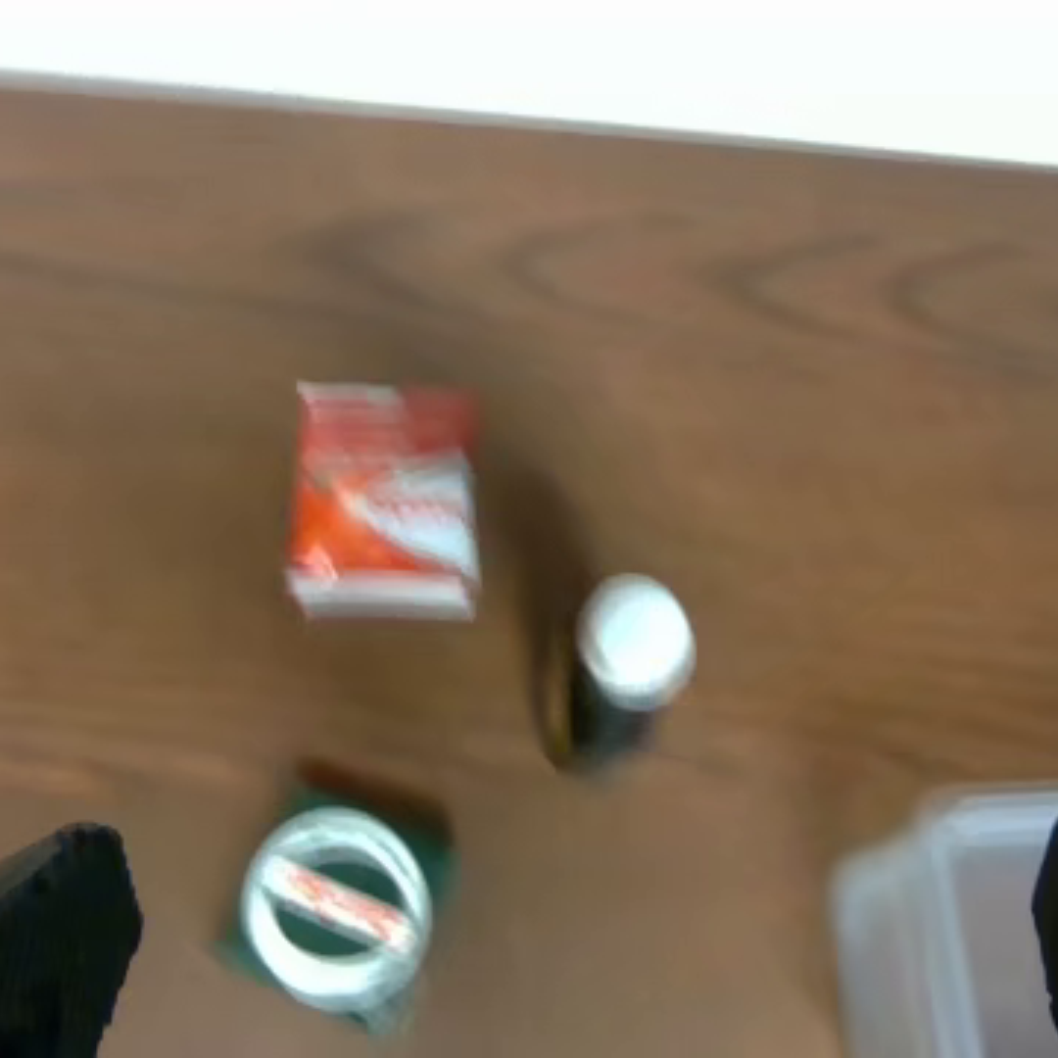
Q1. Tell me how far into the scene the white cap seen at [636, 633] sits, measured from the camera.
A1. The white cap seen at [636, 633] sits about 28.0 cm away.

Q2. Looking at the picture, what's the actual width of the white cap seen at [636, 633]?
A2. 3.7 cm, roughly.

